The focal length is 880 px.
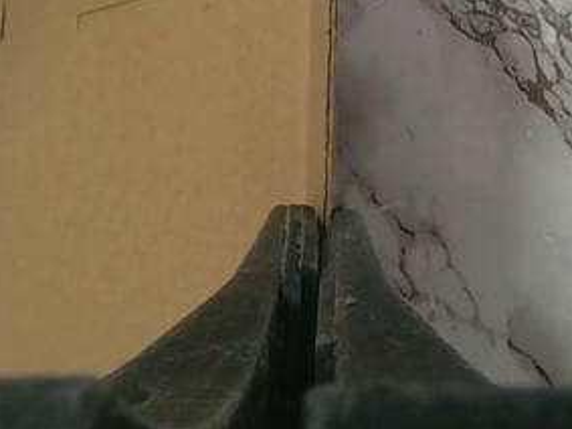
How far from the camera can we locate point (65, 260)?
0.234m

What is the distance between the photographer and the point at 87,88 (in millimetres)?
234

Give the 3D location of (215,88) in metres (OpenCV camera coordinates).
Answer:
(-0.016, -0.029, 0.202)

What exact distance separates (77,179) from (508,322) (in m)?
0.116

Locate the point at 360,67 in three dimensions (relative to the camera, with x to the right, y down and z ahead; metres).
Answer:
(0.022, -0.042, 0.245)

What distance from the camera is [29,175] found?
0.816 ft

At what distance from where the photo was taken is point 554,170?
0.216 m

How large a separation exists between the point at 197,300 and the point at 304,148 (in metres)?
0.045

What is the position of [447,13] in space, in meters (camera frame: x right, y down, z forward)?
(0.044, -0.055, 0.233)

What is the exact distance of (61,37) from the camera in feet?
0.798

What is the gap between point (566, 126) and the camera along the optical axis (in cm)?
21.5

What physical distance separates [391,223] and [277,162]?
61 mm

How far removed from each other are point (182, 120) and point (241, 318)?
119 millimetres

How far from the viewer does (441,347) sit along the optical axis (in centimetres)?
8.5

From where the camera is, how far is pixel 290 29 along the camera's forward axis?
189 millimetres

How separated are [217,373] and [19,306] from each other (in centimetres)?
17.7

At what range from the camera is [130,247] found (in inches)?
8.55
